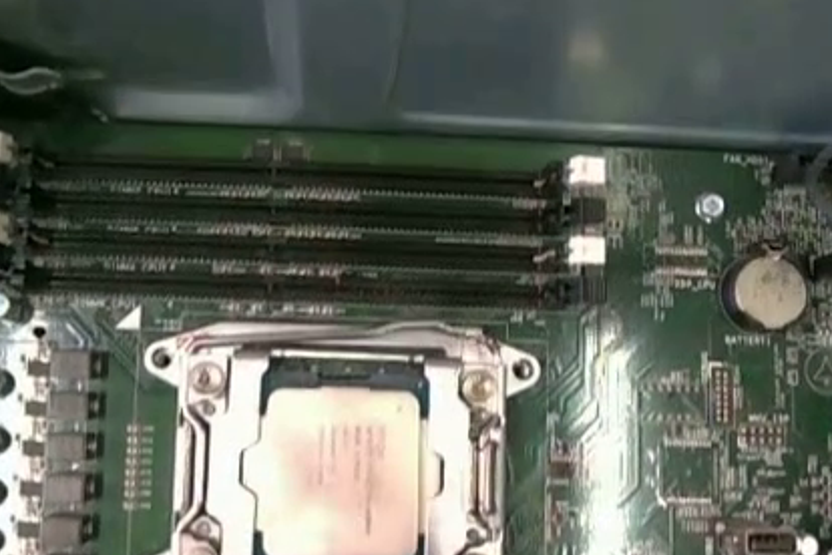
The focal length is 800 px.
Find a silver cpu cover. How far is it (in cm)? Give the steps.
Location: (340, 471)
Edge pixels: (175, 474), (501, 474)
Size in the image = 501 - 175 = 326 px
Real size ≈ 8.2 cm
Distance from the camera = focal length * real size / size in the image = 800 * 8.2 / 326 = 20.1 cm
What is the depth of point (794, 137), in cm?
21.4
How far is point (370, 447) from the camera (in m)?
0.199
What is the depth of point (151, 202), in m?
0.208
